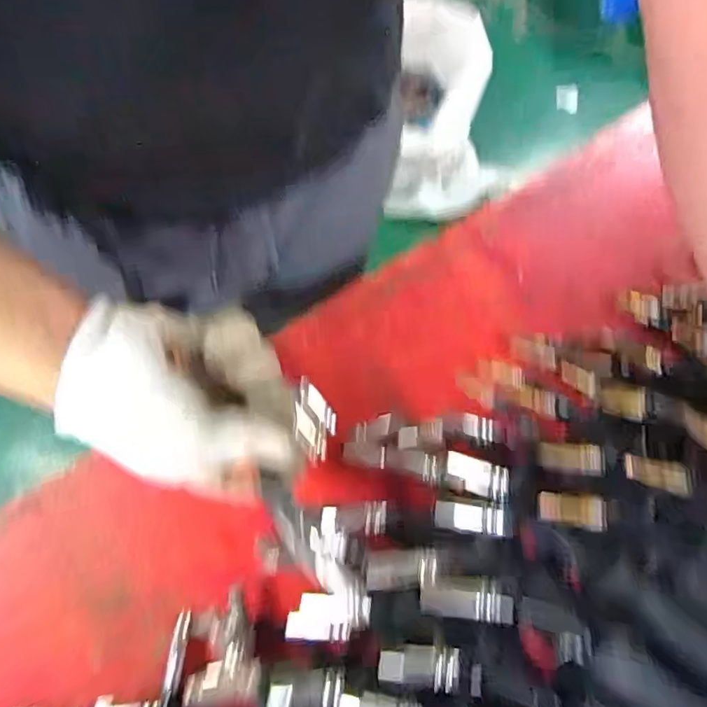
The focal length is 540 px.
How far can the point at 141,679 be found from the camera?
0.428 m

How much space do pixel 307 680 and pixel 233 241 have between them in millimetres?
352

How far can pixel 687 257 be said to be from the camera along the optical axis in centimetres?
63.9

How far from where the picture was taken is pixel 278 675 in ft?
1.221

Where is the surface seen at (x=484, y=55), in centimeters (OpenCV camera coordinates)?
(32.6, -74.3, 140.2)

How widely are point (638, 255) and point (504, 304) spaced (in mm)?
217

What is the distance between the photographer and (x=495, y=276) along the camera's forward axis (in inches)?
23.99

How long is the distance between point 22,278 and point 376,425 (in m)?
0.327

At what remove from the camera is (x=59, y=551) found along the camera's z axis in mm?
461

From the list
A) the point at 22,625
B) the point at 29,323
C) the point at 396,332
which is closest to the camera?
the point at 29,323

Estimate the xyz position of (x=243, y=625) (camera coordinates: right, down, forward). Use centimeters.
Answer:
(-9.0, 22.3, 43.3)

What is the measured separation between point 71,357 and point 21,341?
0.029 meters

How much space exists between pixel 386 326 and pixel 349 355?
0.182 feet

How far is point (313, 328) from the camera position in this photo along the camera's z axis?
22.18 inches

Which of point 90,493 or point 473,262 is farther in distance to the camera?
point 473,262

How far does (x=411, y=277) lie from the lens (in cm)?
62.1

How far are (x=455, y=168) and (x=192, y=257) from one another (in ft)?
3.780

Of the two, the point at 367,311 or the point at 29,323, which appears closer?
the point at 29,323

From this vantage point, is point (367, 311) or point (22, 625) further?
point (367, 311)

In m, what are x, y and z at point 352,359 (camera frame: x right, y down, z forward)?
(-0.001, 0.006, 0.555)

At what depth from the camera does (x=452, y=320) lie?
23.18 inches

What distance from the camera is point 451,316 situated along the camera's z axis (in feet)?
1.939

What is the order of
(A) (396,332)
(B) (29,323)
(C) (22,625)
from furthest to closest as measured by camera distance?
1. (A) (396,332)
2. (C) (22,625)
3. (B) (29,323)
